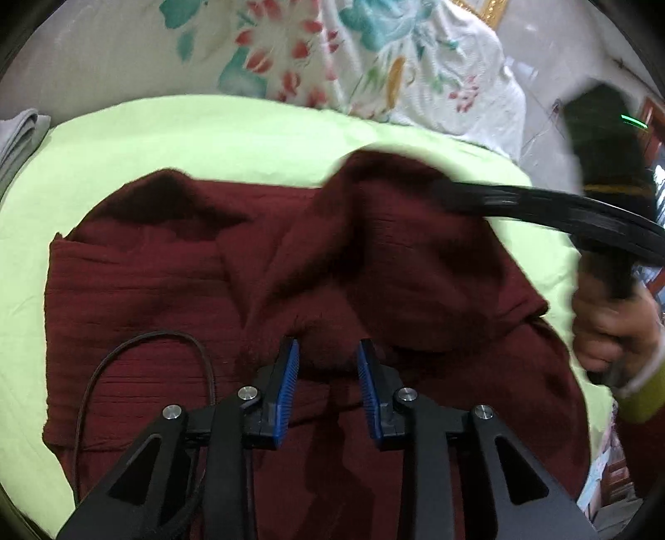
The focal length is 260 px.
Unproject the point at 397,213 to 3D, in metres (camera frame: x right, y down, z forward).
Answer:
(0.040, -0.037, 0.140)

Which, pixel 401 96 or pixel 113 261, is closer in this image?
pixel 113 261

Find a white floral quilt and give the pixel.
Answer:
[374,54]

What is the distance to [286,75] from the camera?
316 mm

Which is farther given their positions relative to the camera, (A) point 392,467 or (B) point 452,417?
(A) point 392,467

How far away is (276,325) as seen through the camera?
0.451ft

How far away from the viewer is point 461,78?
1.368ft

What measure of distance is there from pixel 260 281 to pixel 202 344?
2.01 inches

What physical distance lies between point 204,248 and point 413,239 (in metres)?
0.141

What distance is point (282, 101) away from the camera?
0.354 metres

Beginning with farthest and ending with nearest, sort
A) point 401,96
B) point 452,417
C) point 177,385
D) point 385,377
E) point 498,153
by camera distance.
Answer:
point 498,153 > point 401,96 > point 177,385 > point 385,377 > point 452,417

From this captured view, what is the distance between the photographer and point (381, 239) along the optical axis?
0.464 feet

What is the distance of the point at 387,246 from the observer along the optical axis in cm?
14.1

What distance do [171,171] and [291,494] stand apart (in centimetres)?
22.6

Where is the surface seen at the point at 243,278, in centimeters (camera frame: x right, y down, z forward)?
(-5.2, 0.0, 15.5)

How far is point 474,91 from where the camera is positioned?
17.69 inches

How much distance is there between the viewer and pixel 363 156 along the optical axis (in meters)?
0.143

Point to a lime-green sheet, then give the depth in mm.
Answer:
(249,136), 271 mm

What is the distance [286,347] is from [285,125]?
1.053 ft
